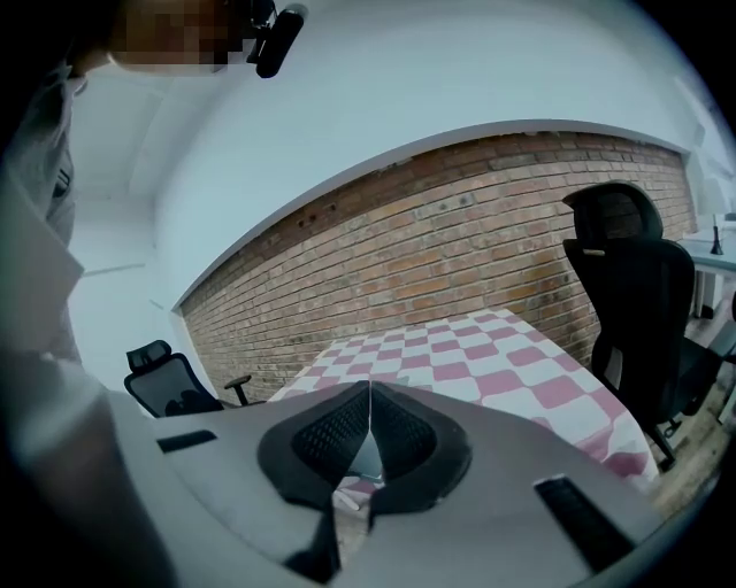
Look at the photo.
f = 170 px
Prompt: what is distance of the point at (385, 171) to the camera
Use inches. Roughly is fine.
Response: It's 25 inches away.

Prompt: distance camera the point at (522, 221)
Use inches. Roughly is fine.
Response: Around 21 inches.

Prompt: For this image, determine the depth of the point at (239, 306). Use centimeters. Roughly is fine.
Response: Estimated at 110 centimeters.

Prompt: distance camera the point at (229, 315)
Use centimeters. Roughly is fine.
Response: Maybe 118 centimeters.

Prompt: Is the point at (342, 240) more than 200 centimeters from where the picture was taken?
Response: No.

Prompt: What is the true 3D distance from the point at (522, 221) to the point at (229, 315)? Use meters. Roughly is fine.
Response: Estimated: 1.90 meters.

